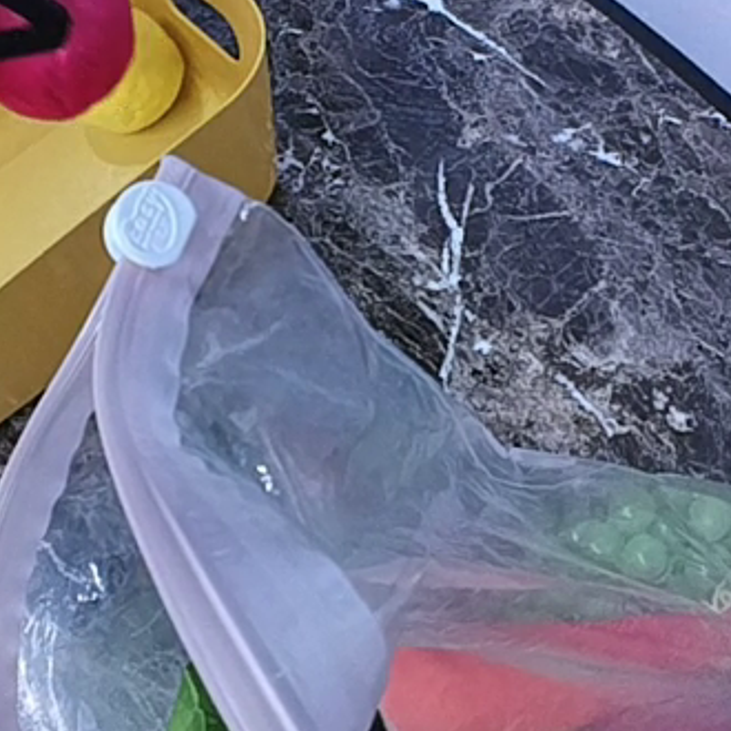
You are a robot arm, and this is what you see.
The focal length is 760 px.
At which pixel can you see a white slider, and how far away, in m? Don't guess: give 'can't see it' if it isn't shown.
x=147, y=224, 0.134 meters

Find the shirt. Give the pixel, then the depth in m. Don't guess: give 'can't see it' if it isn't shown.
can't see it

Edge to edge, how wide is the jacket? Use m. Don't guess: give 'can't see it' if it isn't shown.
can't see it

